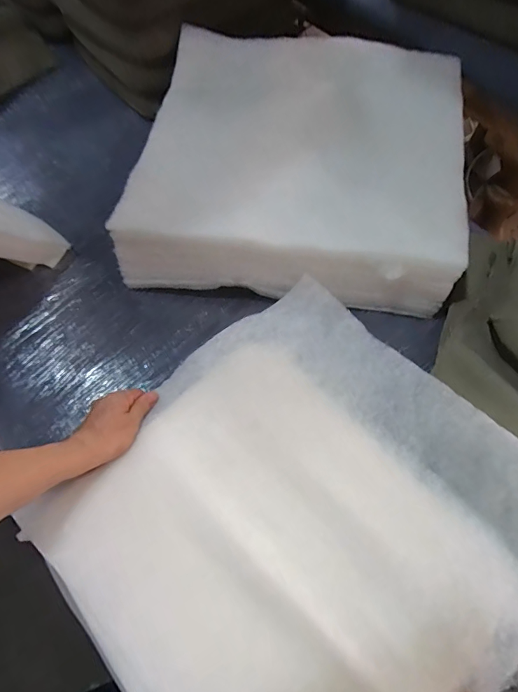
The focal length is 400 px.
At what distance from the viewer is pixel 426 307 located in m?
0.668

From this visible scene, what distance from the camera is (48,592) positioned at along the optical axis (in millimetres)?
1202

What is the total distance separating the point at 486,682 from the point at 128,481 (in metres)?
0.459

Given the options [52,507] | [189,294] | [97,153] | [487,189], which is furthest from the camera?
[487,189]

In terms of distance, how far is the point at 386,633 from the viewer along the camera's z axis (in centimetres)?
44.1

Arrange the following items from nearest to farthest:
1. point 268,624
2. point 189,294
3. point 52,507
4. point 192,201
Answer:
point 268,624, point 52,507, point 192,201, point 189,294

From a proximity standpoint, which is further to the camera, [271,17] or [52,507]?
[271,17]

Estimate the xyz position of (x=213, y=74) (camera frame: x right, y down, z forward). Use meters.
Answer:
(-0.086, -0.510, 0.759)

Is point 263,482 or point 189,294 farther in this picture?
point 189,294

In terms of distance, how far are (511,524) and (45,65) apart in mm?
1357

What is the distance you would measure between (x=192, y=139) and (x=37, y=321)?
41.5cm

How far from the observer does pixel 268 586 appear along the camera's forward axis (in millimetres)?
477

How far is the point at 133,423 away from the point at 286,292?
31.8cm

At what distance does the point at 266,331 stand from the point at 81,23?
835 millimetres

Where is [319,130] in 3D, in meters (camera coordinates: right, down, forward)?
(0.102, -0.367, 0.688)

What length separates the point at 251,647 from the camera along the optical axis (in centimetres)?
44.9

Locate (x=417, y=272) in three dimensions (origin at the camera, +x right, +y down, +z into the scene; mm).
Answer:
(236, -109, 599)

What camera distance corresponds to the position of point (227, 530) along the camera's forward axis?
50.5 cm

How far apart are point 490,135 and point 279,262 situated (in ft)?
2.074

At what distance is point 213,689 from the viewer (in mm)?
429

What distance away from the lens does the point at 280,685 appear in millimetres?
429

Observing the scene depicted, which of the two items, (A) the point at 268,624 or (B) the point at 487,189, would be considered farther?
(B) the point at 487,189

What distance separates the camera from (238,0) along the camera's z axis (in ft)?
2.805
